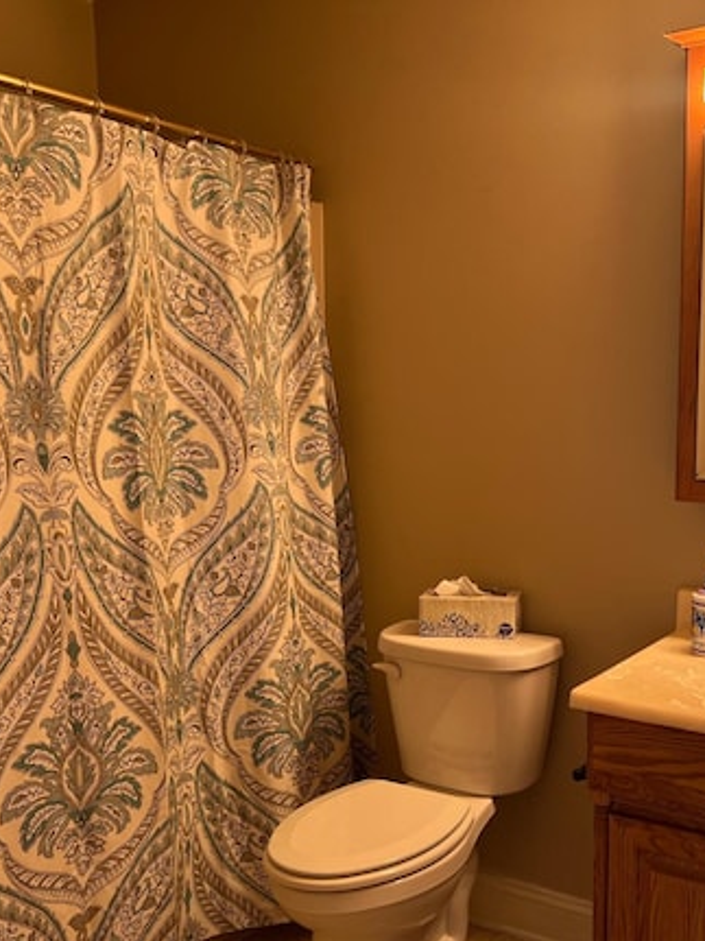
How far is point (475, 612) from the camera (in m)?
2.25
